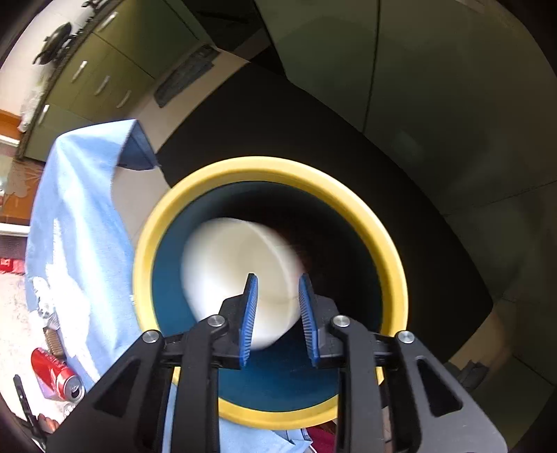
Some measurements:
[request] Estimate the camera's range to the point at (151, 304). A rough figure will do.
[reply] around 17 centimetres
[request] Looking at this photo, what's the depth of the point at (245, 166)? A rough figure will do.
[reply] around 14 centimetres
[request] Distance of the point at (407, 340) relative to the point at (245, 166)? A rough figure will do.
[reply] around 14 centimetres
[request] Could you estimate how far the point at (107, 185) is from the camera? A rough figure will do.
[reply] around 22 centimetres
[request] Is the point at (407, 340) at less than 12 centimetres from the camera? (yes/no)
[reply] yes
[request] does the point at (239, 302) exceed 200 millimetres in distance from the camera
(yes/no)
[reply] no
